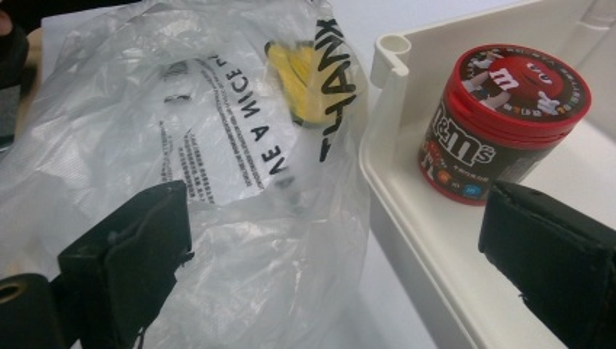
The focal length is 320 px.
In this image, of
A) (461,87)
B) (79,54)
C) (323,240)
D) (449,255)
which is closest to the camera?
(323,240)

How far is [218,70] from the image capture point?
259 millimetres

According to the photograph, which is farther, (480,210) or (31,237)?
(480,210)

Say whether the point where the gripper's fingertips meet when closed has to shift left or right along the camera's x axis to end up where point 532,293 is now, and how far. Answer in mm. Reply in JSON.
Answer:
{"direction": "right", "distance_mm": 44}

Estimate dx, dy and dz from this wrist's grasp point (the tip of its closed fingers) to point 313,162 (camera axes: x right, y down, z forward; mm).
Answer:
(-5, -14, 97)

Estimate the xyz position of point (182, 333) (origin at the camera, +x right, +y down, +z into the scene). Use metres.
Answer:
(-0.054, 0.069, 0.135)

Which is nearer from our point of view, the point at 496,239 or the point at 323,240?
the point at 496,239

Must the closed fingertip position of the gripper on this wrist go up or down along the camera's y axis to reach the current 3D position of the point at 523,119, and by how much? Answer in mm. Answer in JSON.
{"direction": "up", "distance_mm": 31}

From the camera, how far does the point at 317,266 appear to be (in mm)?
136

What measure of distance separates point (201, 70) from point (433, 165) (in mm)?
200

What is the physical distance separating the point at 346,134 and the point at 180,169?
0.118m

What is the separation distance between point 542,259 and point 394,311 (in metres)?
0.110

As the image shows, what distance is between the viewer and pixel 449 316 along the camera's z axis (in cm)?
14.6

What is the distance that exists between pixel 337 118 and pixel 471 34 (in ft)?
0.315

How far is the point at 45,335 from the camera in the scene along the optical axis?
0.170 ft

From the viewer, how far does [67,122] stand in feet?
0.569

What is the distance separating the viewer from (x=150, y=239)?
6.9 cm

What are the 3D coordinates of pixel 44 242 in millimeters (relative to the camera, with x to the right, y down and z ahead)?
(-133, 35, 159)

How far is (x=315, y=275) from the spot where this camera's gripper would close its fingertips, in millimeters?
44

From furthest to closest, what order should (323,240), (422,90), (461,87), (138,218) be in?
(422,90) > (461,87) > (323,240) > (138,218)

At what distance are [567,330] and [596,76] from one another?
256 millimetres

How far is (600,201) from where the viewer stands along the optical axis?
0.665 feet

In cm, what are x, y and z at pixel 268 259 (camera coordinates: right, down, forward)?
(-1.9, 4.2, 15.4)

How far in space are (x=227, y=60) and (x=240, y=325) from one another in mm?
223

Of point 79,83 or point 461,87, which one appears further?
point 79,83

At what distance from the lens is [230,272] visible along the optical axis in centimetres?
15.0

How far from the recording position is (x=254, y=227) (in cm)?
16.2
